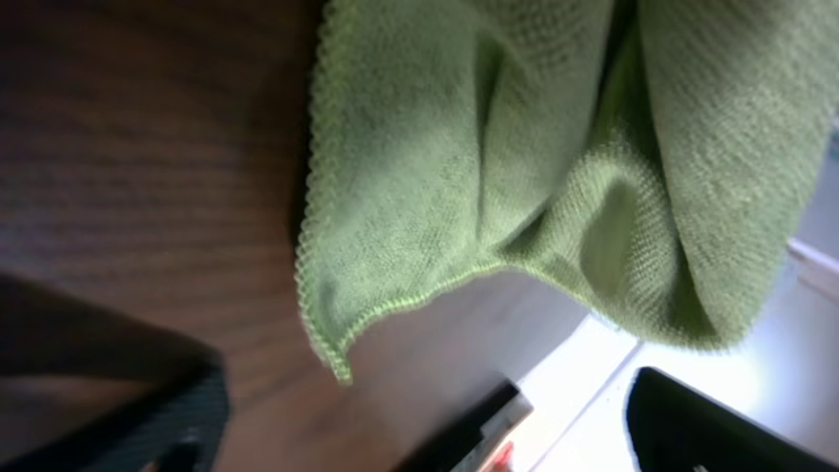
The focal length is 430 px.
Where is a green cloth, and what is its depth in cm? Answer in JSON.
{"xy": [574, 142], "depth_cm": 10.9}
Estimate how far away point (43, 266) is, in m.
0.06
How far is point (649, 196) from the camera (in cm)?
11.0
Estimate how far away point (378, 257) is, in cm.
11.2
